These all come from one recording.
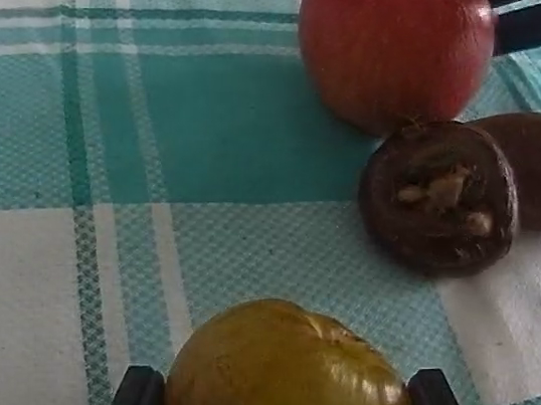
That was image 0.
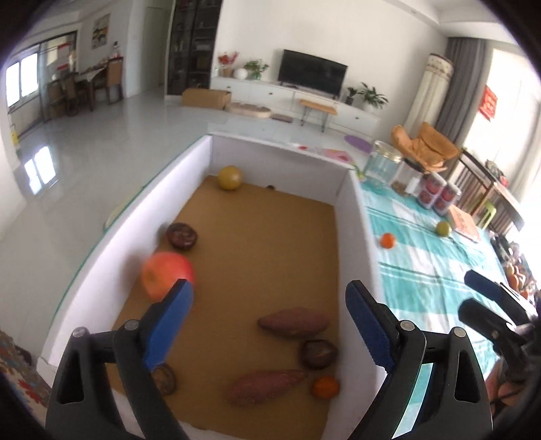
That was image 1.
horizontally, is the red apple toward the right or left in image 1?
Left

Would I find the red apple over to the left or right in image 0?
Right

